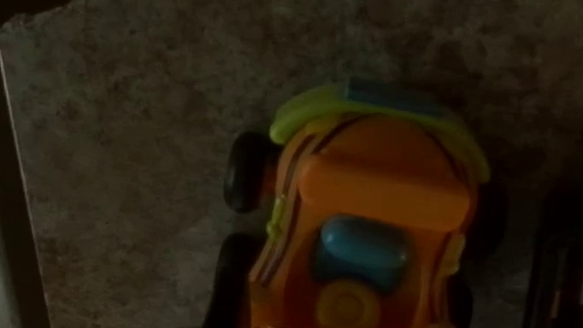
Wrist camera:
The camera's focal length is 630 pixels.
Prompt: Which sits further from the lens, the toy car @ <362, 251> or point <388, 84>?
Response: Point <388, 84>.

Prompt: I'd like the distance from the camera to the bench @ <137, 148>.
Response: ~24.4 cm.

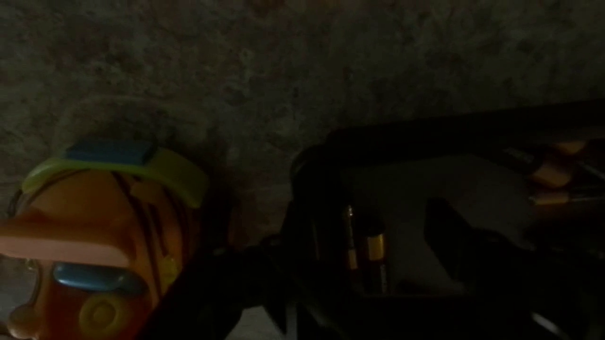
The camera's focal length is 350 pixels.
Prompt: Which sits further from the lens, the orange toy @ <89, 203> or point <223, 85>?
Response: Point <223, 85>.

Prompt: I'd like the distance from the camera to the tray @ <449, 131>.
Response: ~13.5 cm.

